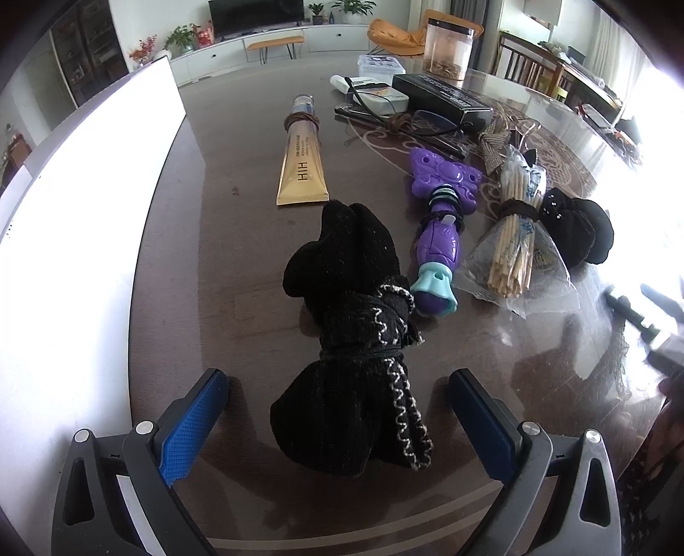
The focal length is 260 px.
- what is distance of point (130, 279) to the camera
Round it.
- Point (130, 279) is at a depth of 13 cm.
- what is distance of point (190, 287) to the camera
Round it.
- Point (190, 287) is at a depth of 13 cm.
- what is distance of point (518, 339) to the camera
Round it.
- Point (518, 339) is at a depth of 12 cm.
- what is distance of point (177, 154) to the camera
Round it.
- Point (177, 154) is at a depth of 20 cm.
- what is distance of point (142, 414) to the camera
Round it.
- Point (142, 414) is at a depth of 10 cm.
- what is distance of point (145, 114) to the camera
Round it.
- Point (145, 114) is at a depth of 14 cm.
